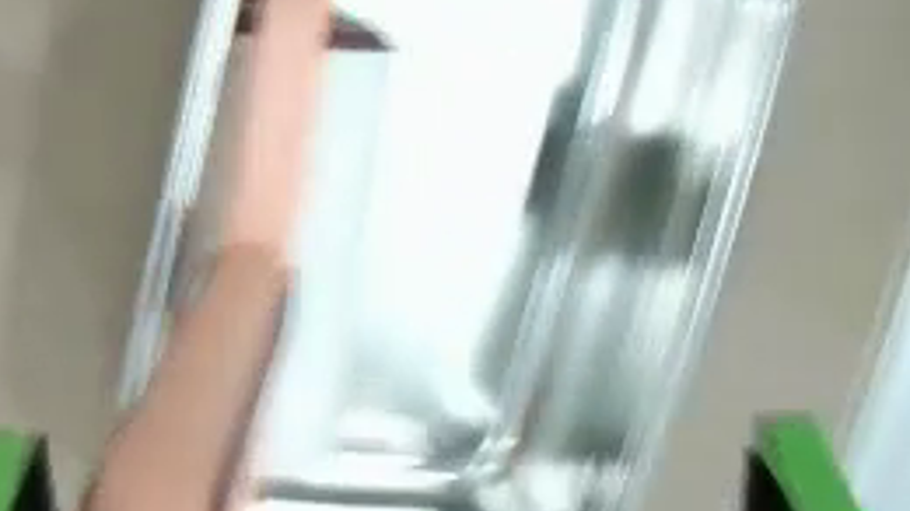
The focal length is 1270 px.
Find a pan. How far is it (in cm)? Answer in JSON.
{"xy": [652, 260], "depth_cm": 30.5}
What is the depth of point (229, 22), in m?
0.248
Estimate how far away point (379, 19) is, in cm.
31.0
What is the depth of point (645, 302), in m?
0.304
